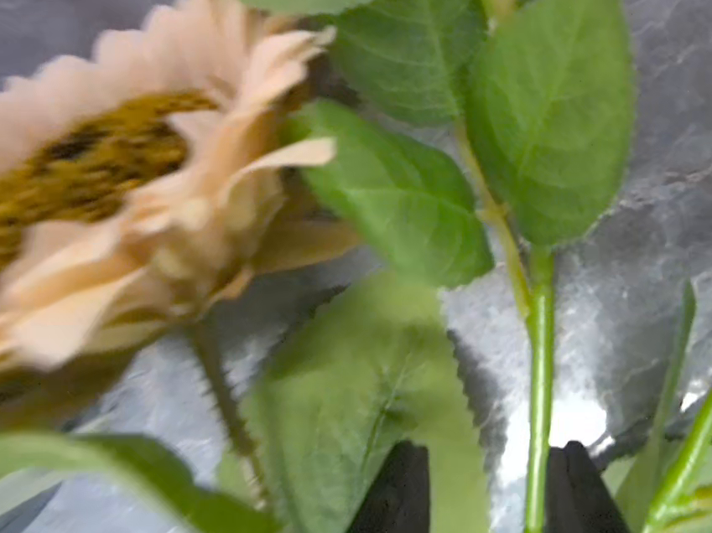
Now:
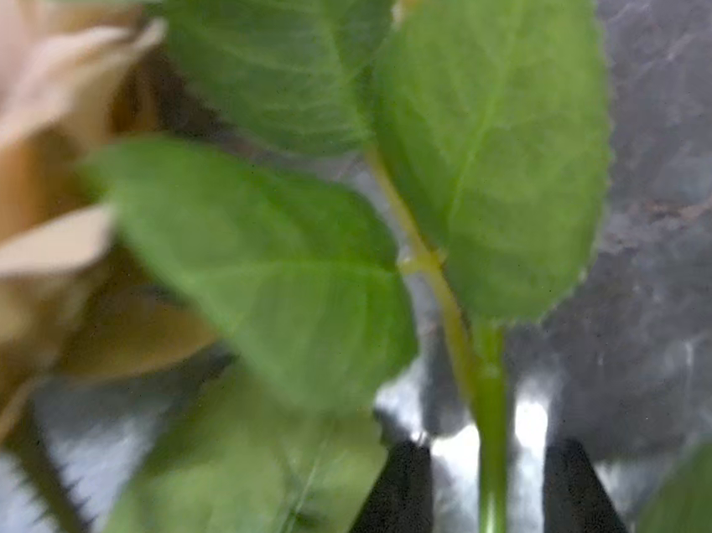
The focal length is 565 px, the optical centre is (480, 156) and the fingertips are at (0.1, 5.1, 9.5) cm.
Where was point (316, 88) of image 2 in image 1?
[426, 77]
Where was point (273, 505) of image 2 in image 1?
[369, 403]
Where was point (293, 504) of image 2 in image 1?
[384, 403]
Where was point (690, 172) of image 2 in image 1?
[694, 146]
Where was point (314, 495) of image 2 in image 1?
[400, 396]
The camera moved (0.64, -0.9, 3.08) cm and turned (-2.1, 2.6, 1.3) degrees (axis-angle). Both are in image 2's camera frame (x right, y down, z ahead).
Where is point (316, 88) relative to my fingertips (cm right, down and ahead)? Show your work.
In image 1: (426, 77)
Lens distortion: small
With the camera's turn undone = (426, 77) rotated by (2.1, -2.6, -1.3) degrees = (398, 57)
Shift in x = 398 − 316 = 82 px
Pixels from centre = 398 − 480 = -82 px
Depth = (focal length × move right − pixels from centre × move ahead) ÷ shift = (565 × 0.64 − (-82) × 3.08) ÷ 82 = (361.6 − (-252.56)) ÷ 82 = 614.16 ÷ 82 = 7.5 cm
Right of the camera = (x − centre x) × depth ÷ focal length = (316 − 480) × 7.5 ÷ 565 = -2.2 cm
Down from the camera = (y − centre y) × depth ÷ focal length = (88 − 156) × 7.5 ÷ 565 = -0.9 cm
Offset = (right, down, depth) − fingertips = (-2.2, -0.9, 7.5) − (0.1, 5.1, 9.5) = (-2.3, -6.0, -2.0) cm
Would the fingertips close on that exact spot? no
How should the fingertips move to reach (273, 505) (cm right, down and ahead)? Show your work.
In image 1: (369, 403)
Lens distortion: small
With the camera's turn undone = (369, 403) rotated by (2.1, -2.6, -1.3) degrees = (349, 384)
Shift in y = 384 − 505 = -121 px
Pixels from centre = 384 − 156 = 228 px
Depth = (focal length × move down − pixels from centre × move ahead) ÷ shift = (565 × (-0.9) − 228 × 3.08) ÷ (-121) = (-508.5 − 702.24) ÷ (-121) = -1210.74 ÷ (-121) = 10.0 cm
Right of the camera ≈ -3.7 cm
Down from the camera ≈ 5.8 cm
Offset = (right, down, depth) − fingertips = (-3.7, 5.8, 10.0) − (0.1, 5.1, 9.5) = (-3.8, 0.7, 0.5) cm
Would the fingertips close on that exact spot? maybe
